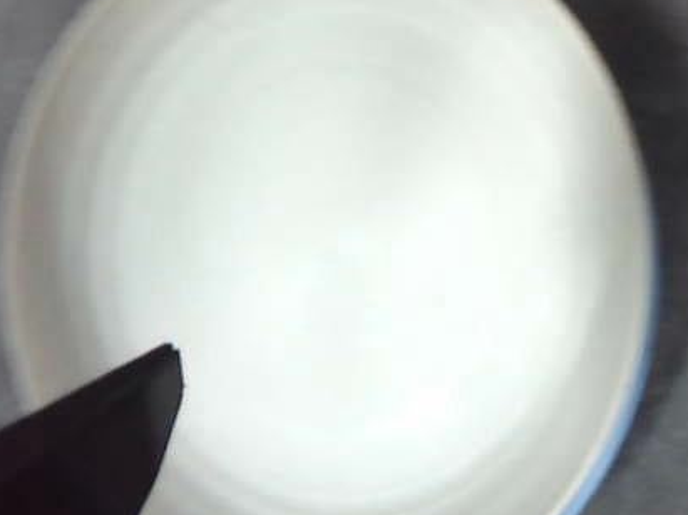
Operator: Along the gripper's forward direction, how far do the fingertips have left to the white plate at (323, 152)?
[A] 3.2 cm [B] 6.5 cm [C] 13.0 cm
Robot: [C] 13.0 cm
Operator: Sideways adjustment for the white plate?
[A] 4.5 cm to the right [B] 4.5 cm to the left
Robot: [B] 4.5 cm to the left
